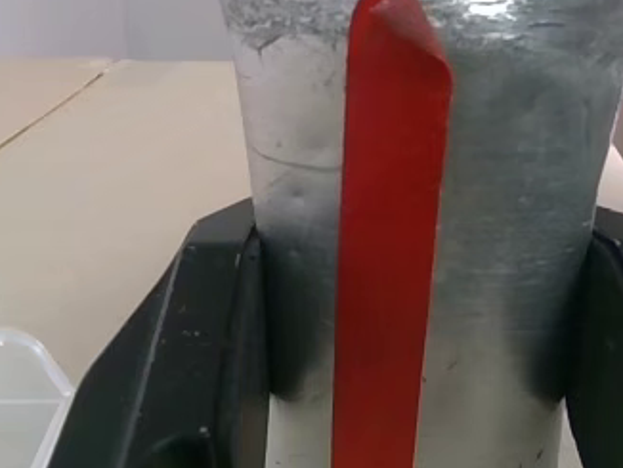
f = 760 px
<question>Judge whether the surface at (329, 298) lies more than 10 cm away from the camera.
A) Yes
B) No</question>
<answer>B)</answer>
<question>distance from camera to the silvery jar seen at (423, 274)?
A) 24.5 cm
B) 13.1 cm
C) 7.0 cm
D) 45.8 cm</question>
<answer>C)</answer>
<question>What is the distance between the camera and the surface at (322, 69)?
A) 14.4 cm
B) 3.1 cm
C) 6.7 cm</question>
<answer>C)</answer>
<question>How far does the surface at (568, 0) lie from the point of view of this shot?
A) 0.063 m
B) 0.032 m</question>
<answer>A)</answer>
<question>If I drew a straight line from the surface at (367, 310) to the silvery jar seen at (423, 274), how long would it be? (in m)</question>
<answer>0.007 m</answer>
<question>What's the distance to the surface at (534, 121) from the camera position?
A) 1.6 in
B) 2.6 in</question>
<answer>B)</answer>
